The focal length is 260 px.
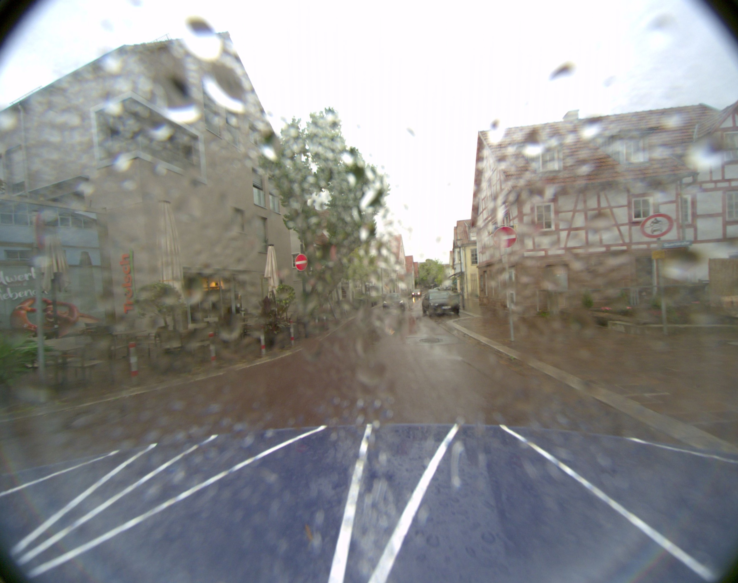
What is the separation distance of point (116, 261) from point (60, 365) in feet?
27.1

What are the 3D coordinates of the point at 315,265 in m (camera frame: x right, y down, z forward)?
(-3.03, -1.60, 14.26)

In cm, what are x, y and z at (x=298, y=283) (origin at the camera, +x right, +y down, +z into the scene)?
(-697, -105, 2500)

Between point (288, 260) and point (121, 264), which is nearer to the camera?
point (121, 264)

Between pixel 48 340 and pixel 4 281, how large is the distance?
3.02m

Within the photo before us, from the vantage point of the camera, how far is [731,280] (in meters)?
9.53

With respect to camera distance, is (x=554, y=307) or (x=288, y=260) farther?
(x=288, y=260)

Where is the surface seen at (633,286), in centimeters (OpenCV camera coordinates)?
(1132, -34, 1114)

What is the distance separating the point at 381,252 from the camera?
48106 mm

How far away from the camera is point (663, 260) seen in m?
11.0

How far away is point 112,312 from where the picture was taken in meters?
10.7

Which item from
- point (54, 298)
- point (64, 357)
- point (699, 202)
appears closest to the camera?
point (64, 357)

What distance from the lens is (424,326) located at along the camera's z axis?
37.3 ft

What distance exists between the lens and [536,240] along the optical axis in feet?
38.0

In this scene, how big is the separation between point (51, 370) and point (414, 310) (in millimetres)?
18224

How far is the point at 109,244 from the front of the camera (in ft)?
34.6

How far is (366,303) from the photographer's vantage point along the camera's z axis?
77.4 feet

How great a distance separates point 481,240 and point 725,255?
35.6 ft

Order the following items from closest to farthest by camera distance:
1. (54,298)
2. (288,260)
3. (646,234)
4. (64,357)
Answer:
(64,357), (646,234), (54,298), (288,260)

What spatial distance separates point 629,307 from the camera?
914cm

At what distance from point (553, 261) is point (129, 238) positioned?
17.7 m

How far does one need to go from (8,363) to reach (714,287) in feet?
62.7
